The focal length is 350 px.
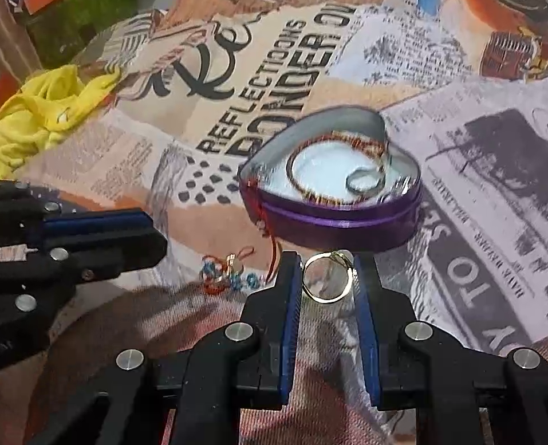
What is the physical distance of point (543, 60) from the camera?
11.98 inches

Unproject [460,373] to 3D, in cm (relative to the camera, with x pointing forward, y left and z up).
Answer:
(6.3, -3.8, -3.4)

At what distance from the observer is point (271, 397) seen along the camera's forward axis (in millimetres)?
71

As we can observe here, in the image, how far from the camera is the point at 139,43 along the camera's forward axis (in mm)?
943

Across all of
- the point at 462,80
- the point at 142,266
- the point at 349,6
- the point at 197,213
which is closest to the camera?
the point at 142,266

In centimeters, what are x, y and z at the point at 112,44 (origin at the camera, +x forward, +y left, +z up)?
(98.3, 56.0, 56.4)

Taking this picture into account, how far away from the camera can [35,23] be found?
1.207 m

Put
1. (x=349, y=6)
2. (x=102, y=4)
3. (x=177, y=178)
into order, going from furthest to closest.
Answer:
(x=102, y=4), (x=349, y=6), (x=177, y=178)

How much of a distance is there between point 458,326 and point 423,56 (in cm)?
28.4

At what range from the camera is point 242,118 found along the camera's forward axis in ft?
0.989

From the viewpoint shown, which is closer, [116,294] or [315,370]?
[315,370]

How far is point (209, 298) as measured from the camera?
18.9 cm

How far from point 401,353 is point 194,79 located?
33.7 centimetres

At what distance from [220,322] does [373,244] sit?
0.291 feet

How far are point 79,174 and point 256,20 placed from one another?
285 mm

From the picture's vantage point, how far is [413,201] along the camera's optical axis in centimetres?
16.8

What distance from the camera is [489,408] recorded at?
62mm

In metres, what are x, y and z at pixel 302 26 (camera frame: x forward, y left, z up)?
(0.356, -0.027, 0.220)

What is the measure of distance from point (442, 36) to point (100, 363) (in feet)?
1.432

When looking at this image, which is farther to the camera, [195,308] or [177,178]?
[177,178]

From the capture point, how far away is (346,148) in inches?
8.40
